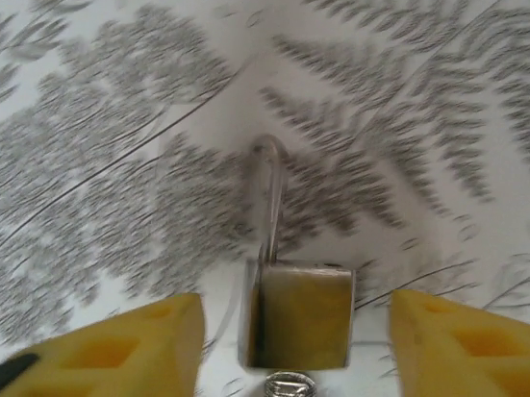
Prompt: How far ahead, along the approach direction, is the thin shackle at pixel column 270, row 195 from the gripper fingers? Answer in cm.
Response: About 3.6 cm.

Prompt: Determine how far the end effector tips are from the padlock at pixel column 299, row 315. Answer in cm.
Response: About 0.7 cm.

